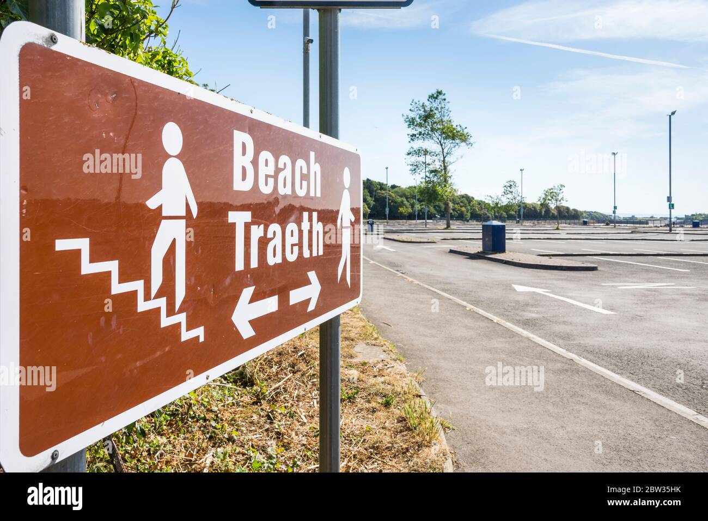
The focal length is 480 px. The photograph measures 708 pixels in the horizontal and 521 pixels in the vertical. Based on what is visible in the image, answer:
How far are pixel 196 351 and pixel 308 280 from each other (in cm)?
71

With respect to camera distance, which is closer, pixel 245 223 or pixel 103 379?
pixel 103 379

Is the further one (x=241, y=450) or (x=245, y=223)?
(x=241, y=450)

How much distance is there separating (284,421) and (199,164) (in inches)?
128

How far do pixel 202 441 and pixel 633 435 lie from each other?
3596 millimetres

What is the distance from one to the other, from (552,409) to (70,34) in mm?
4982

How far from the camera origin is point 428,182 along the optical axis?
49812 mm

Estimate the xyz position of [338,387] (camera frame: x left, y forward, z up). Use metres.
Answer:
(0.07, 2.07, -0.54)

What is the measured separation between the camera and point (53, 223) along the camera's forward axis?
83 cm

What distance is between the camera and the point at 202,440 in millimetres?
3561

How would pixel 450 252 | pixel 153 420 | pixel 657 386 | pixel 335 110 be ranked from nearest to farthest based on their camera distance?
1. pixel 335 110
2. pixel 153 420
3. pixel 657 386
4. pixel 450 252

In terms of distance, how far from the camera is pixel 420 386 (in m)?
5.33

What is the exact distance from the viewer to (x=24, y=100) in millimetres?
777

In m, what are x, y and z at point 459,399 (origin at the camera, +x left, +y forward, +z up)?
(-1.11, 5.07, -1.46)

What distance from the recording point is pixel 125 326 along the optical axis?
1005 millimetres

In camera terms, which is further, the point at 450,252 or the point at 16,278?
the point at 450,252

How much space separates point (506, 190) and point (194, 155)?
7239cm

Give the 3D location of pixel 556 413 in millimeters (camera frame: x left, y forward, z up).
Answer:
(-1953, 4648, -1480)

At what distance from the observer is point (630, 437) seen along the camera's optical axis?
4.12 metres

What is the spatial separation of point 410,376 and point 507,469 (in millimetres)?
1839

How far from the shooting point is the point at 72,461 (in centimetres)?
94

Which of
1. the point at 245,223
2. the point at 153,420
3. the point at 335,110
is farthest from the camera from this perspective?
the point at 153,420

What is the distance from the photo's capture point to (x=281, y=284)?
1692 mm
